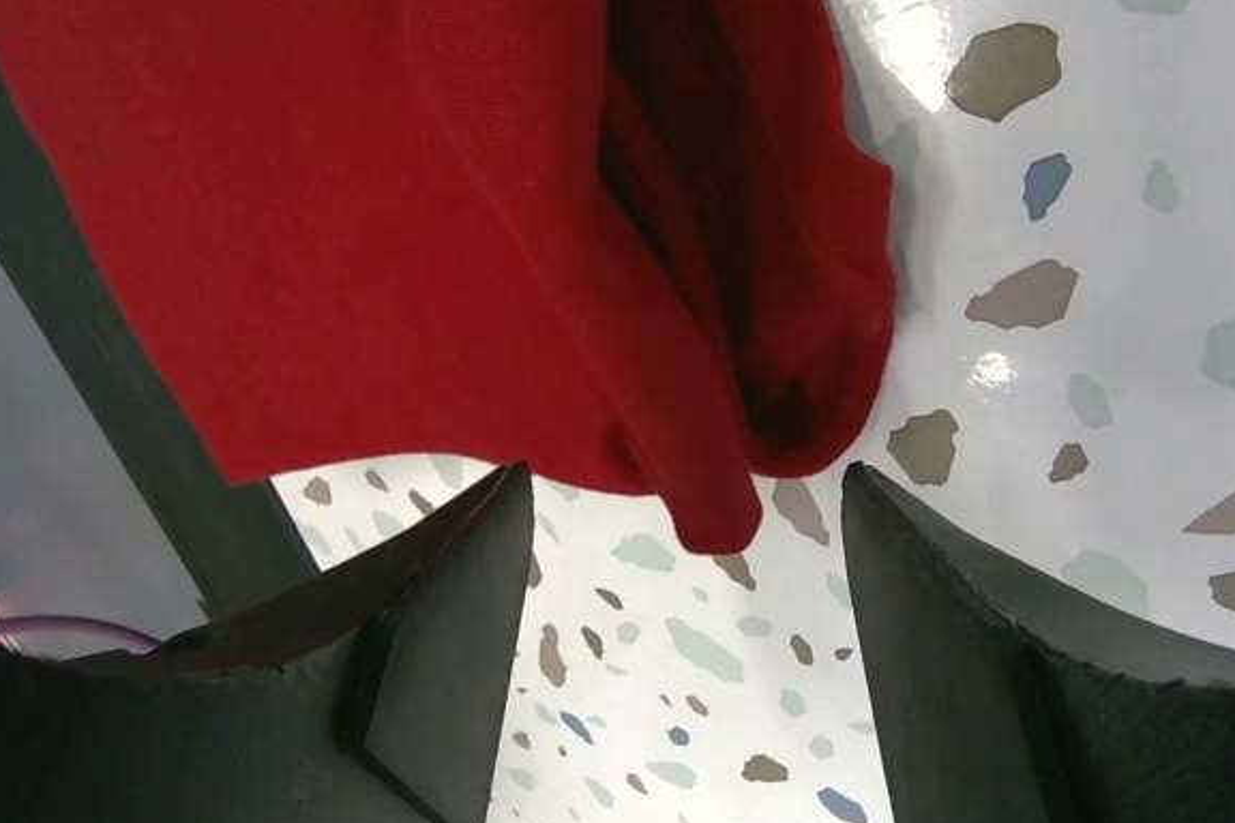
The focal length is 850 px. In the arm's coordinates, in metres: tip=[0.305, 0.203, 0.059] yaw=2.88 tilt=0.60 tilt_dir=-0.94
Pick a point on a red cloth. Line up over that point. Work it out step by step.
Red cloth: pixel (363, 144)
Spot straight below the gripper: (700, 468)
Offset right in the picture ≈ -0.105 m
Offset up in the picture ≈ 0.041 m
Picture right, in the arm's axes = (cos(yaw), sin(yaw)) = (cos(2.88), sin(2.88)) = (-0.966, 0.259)
Picture up, in the arm's axes = (-sin(yaw), cos(yaw)) = (-0.259, -0.966)
Move = offset right × picture right + offset up × picture up = -0.105 × (-0.966, 0.259) + 0.041 × (-0.259, -0.966) = (0.091, -0.067) m
Target = tip + move = (0.305, 0.203) + (0.091, -0.067) = (0.396, 0.136) m
Length of the move = √(0.091² + (-0.067)²) = 0.113 m
Lined up before the move (within 0.02 m)? 0.113 ≥ 0.02, so no
